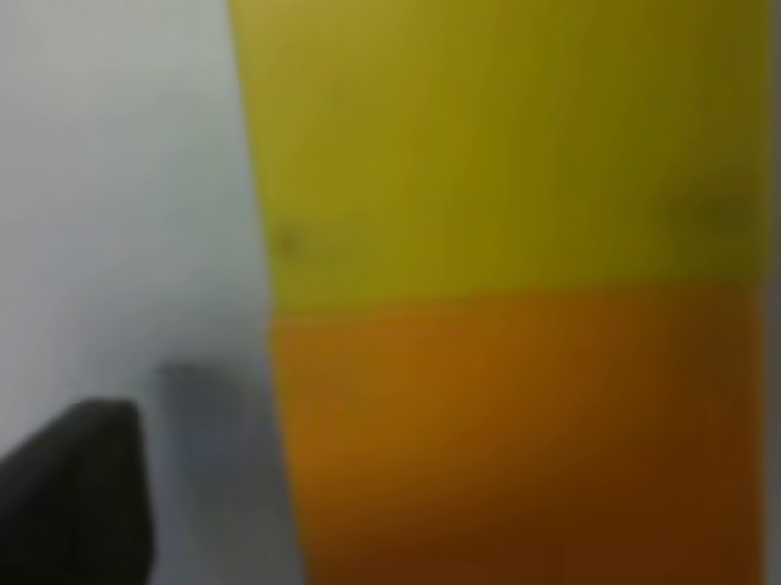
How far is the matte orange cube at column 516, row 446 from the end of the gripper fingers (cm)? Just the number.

1.7

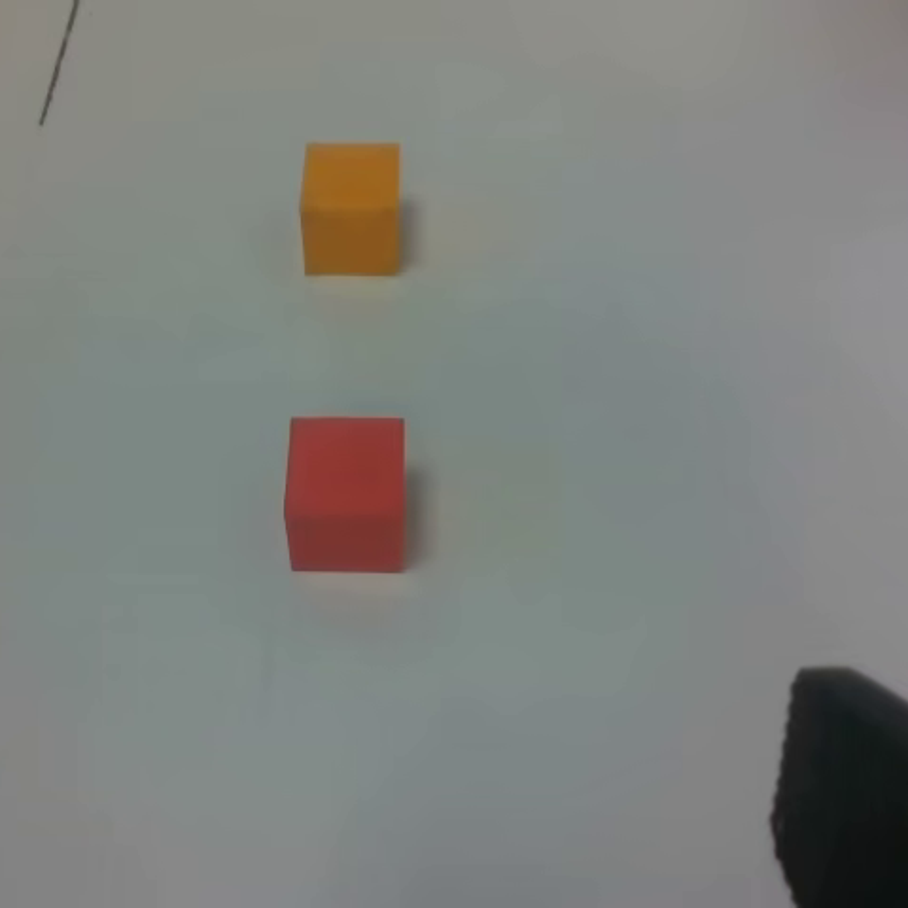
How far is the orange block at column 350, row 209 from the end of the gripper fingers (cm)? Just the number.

38.0

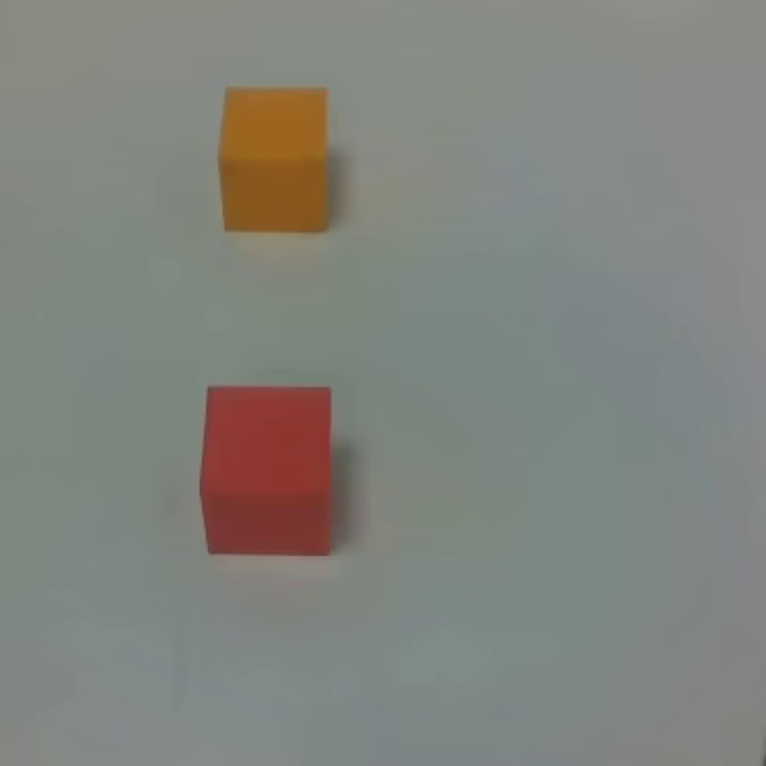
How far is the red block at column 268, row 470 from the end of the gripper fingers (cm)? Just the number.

26.9

